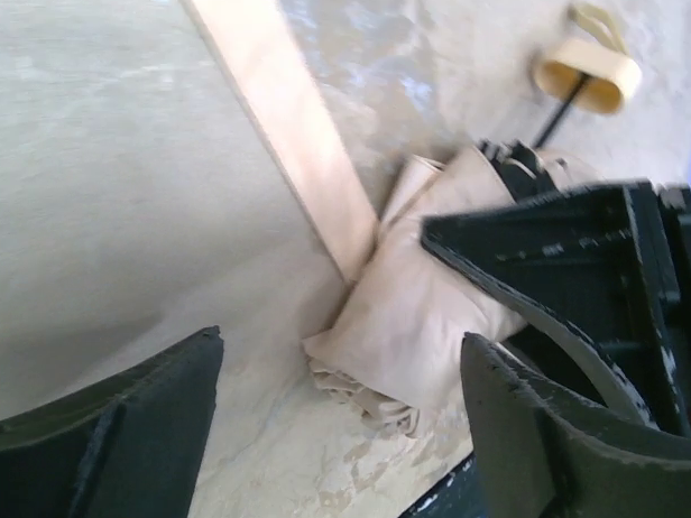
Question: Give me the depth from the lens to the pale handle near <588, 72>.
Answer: 11 in, roughly.

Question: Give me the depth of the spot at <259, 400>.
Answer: 8 in, roughly.

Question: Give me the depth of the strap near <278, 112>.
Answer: 7 in, roughly.

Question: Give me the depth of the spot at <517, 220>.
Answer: 7 in, roughly.

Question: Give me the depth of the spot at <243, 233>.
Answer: 7 in, roughly.

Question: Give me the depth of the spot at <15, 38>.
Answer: 5 in, roughly.

